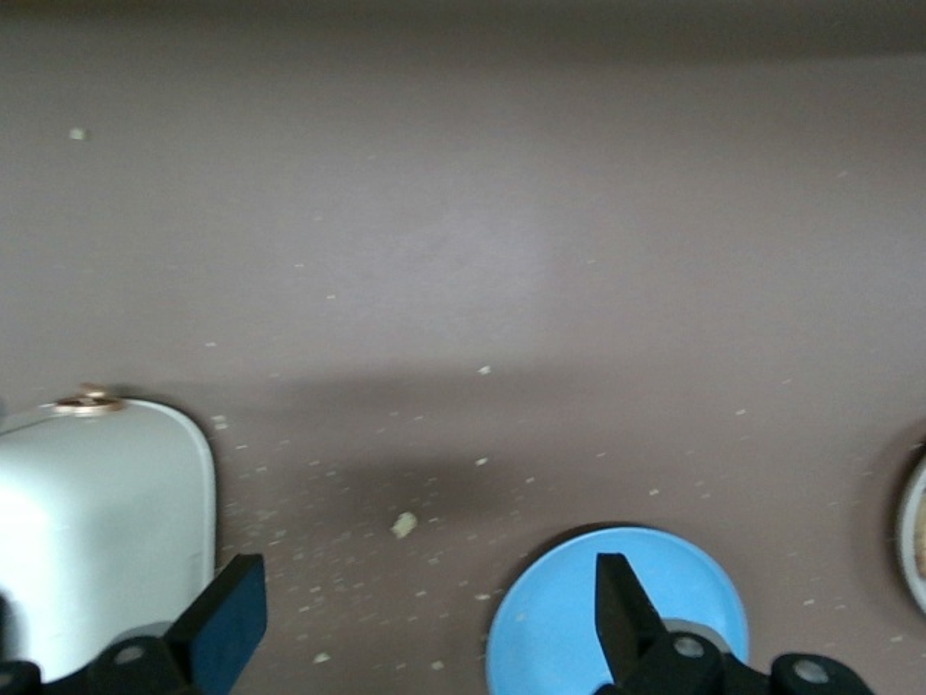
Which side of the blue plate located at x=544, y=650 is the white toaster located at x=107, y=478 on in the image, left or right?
left
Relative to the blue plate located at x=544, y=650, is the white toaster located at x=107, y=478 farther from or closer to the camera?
closer
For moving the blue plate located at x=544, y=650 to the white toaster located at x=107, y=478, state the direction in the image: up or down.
up
